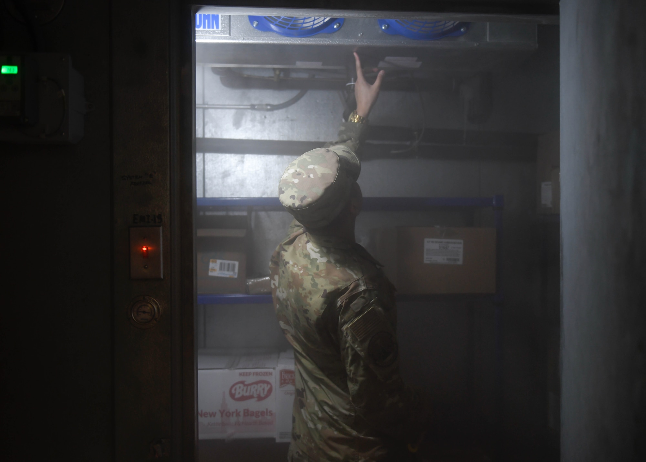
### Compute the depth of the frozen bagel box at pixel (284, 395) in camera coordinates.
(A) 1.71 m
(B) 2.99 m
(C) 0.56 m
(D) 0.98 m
A

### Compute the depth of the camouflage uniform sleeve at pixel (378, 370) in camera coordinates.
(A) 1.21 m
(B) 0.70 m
A

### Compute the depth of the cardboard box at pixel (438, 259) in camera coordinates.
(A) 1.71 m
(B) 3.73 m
A

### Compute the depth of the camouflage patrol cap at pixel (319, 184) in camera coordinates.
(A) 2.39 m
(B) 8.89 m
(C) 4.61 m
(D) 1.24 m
D

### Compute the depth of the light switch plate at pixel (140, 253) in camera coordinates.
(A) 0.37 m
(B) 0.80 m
B

